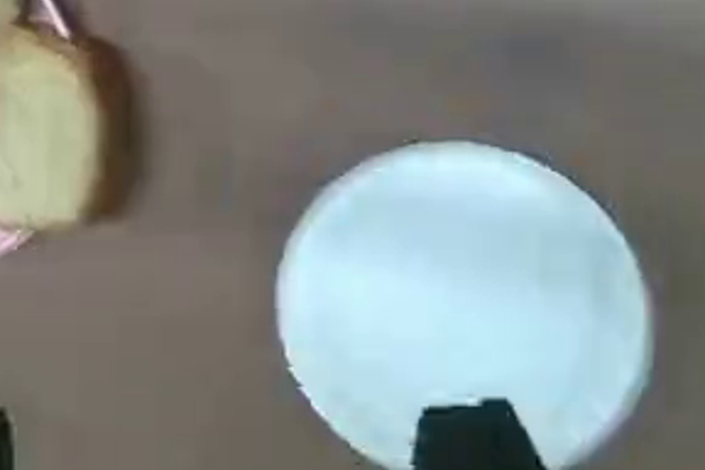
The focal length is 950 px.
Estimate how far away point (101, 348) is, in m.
0.558
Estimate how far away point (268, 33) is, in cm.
49.5
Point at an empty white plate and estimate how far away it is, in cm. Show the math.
Position in the image: (466, 292)
Edge pixels: (277, 308), (652, 308)
Size in the image = 652 − 277 = 375 px
Physical size ≈ 18.8 cm
Depth = focal length × physical size / size in the image = 950 × 18.8 / 375 = 47.6 cm
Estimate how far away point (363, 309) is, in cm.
50.7
